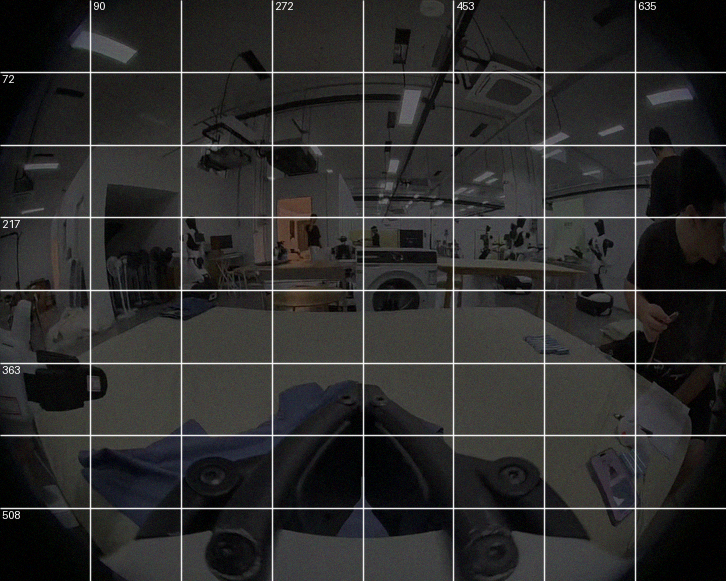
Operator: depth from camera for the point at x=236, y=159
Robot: roughly 4.424 meters
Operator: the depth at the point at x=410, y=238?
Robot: roughly 7.506 meters
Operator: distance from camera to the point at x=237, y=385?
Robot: roughly 0.429 meters
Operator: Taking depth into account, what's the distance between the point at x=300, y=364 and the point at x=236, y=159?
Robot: roughly 6.209 meters
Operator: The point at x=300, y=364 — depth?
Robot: roughly 0.552 meters
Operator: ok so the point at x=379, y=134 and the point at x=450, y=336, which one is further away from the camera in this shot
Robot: the point at x=379, y=134
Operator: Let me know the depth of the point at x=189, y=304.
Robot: roughly 0.935 meters
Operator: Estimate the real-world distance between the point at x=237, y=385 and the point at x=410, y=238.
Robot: roughly 7.641 meters
